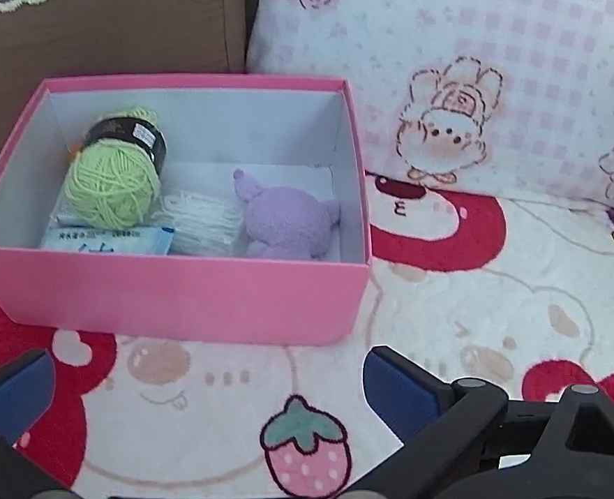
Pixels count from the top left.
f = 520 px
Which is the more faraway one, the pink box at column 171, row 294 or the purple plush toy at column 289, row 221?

I'd go with the purple plush toy.

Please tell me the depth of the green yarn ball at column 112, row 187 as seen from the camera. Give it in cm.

38.0 cm.

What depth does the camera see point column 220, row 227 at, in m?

It's 0.443 m away.

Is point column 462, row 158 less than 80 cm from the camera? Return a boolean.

True

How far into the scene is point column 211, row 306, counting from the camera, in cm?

Maybe 35.9 cm.

